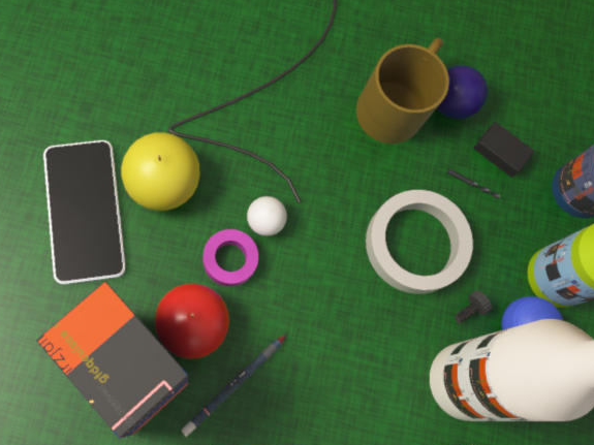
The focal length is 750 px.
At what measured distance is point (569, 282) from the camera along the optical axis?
0.732 metres

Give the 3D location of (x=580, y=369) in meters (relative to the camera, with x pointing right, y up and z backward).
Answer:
(0.189, -0.098, -0.525)

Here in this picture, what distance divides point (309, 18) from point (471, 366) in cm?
42.2

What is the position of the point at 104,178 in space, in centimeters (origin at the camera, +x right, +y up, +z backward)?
(-19.7, 4.5, -75.7)

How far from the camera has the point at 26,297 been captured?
2.373ft

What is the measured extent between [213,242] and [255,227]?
1.76 inches

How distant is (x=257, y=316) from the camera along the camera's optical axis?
0.752 m

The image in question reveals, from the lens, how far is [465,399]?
0.680 meters

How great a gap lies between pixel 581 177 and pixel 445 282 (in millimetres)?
171

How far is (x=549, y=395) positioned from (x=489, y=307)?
214 millimetres

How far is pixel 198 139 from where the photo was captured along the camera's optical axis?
787 mm

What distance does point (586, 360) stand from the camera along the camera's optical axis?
51.7 cm

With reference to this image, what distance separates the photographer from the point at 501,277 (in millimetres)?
800

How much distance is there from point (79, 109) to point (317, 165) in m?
0.260

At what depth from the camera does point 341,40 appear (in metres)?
0.844

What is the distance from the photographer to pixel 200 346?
2.243 feet

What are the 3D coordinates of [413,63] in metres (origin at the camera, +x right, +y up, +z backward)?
(0.120, 0.165, -0.787)
